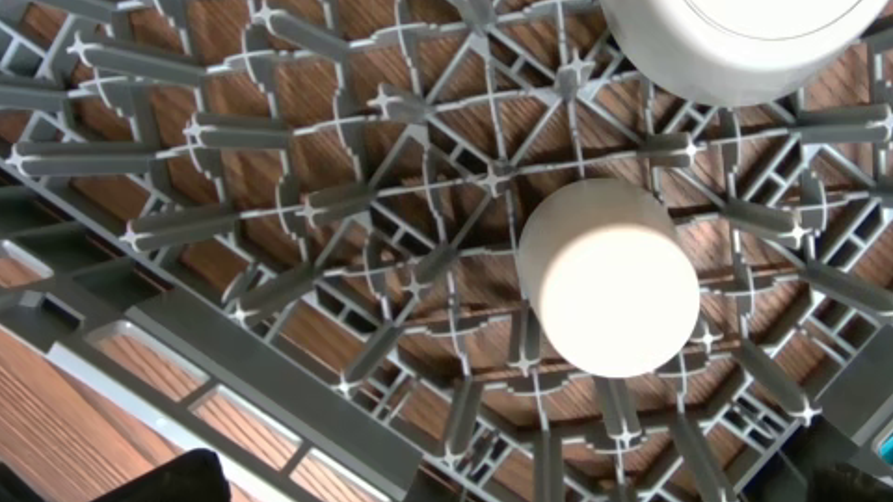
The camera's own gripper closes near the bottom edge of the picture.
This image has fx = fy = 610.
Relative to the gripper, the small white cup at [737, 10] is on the right.
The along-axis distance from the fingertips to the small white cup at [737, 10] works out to 16.1 cm.
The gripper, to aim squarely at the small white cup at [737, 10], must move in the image up.
